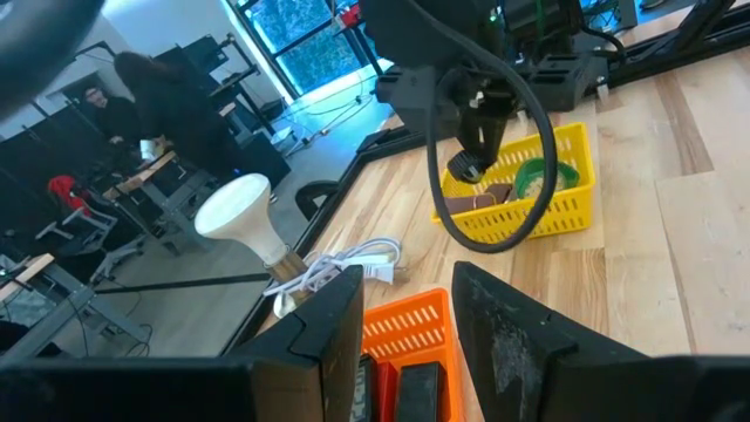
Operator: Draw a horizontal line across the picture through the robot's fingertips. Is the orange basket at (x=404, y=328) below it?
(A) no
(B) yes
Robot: B
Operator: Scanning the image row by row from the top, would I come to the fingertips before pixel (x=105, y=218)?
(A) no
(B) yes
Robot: A
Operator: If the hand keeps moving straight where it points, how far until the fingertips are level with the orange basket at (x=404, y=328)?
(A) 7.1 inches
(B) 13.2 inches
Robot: A
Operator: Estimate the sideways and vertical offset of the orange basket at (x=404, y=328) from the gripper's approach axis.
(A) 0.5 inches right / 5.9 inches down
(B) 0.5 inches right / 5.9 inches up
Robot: A
